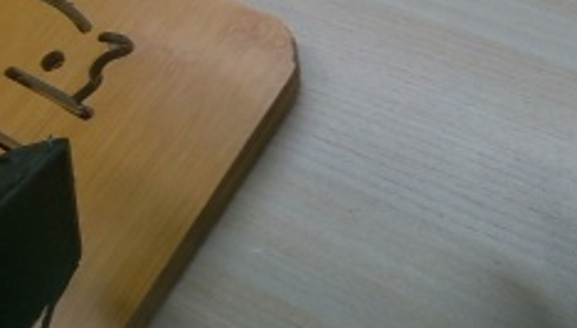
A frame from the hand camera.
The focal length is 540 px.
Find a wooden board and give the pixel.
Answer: (11, 107)
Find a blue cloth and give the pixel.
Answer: blue cloth not found
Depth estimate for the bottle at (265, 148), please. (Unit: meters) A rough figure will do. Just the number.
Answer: not found
